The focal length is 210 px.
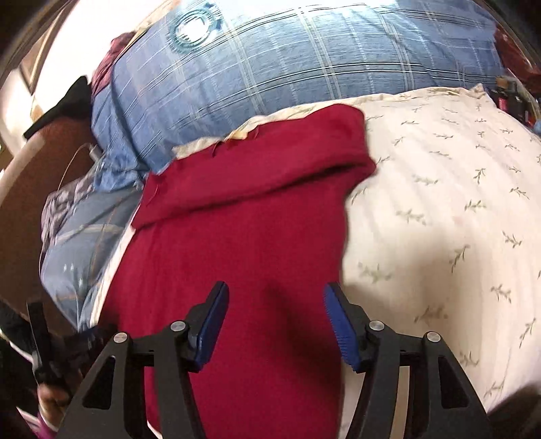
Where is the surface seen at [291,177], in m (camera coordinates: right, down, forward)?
(0.016, -0.051, 0.198)

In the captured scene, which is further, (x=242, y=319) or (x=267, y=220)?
(x=267, y=220)

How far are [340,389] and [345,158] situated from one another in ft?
0.586

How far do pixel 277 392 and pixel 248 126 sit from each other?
43.5cm

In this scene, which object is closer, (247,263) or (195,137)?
(247,263)

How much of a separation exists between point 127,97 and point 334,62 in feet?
1.881

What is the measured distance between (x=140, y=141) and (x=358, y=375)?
2.256 ft

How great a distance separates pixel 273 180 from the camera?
0.207m

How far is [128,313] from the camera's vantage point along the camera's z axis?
191mm

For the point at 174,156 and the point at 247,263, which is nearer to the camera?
the point at 247,263

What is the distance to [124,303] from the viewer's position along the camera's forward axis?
0.203 metres

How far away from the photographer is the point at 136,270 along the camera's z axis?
229mm

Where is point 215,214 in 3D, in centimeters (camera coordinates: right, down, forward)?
(-6.6, -1.7, 22.9)

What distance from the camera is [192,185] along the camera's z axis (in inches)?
10.30

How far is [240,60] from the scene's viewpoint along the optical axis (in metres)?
0.323

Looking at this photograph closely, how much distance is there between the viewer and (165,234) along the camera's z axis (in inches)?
9.62

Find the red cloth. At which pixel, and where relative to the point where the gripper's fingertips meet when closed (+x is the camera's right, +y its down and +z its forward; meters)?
[243, 236], offset (-0.029, -0.029, 0.060)

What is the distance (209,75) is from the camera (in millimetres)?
352

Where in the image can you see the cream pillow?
(440, 203)
